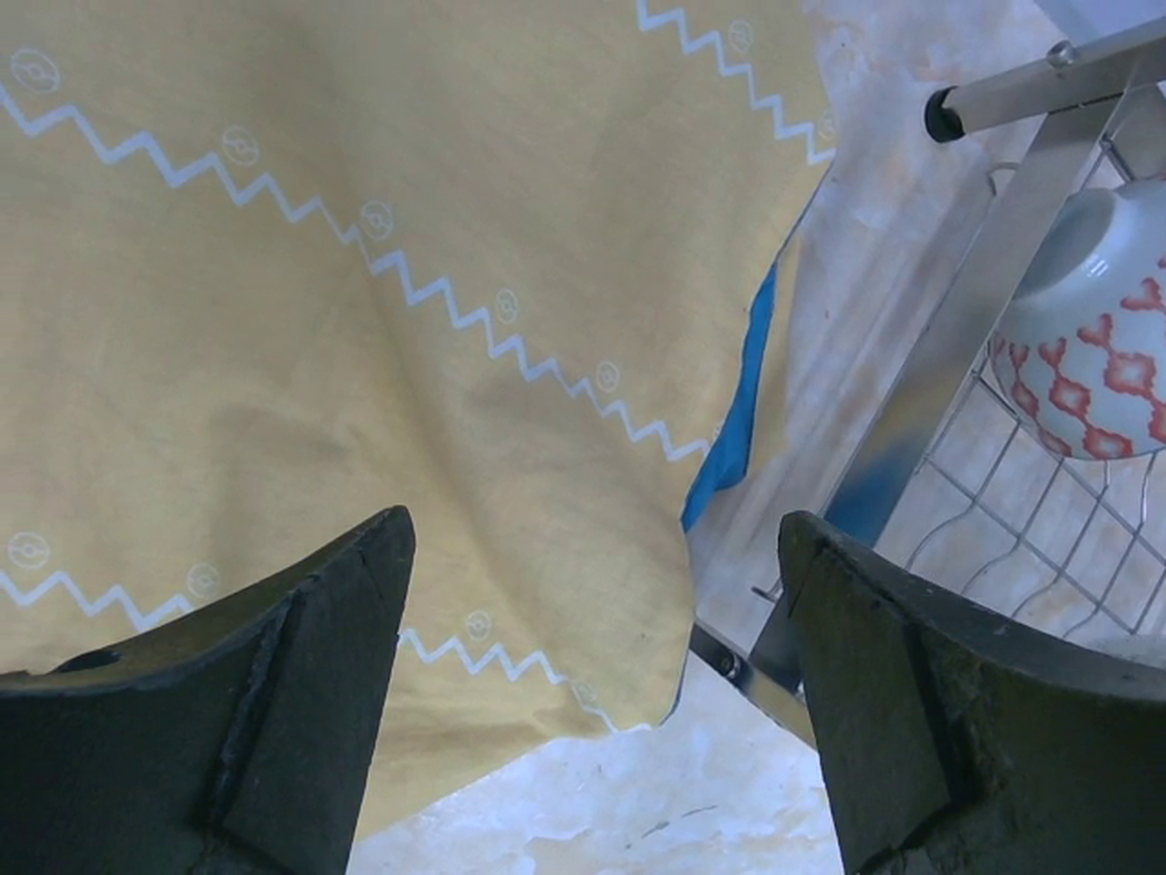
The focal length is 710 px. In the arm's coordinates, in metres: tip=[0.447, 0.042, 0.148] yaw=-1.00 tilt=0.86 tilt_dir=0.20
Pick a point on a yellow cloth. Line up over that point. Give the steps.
Yellow cloth: at (354, 256)
Where the gripper would land: (497, 476)
Gap right in the picture ≈ -0.040 m
Gap up in the picture ≈ 0.071 m
Picture right, in the arm's axes = (cos(yaw), sin(yaw)) = (cos(-1.00), sin(-1.00)) = (0.540, -0.841)
Picture up, in the arm's axes = (-sin(yaw), cos(yaw)) = (0.841, 0.540)
Move = gap right × picture right + gap up × picture up = -0.040 × (0.540, -0.841) + 0.071 × (0.841, 0.540) = (0.038, 0.072) m
Goal = tip + move = (0.447, 0.042) + (0.038, 0.072) = (0.485, 0.114) m
Length of the move = √(0.038² + 0.072²) = 0.081 m
Lined up before the move (within 0.02 m)? 0.081 ≥ 0.02, so no
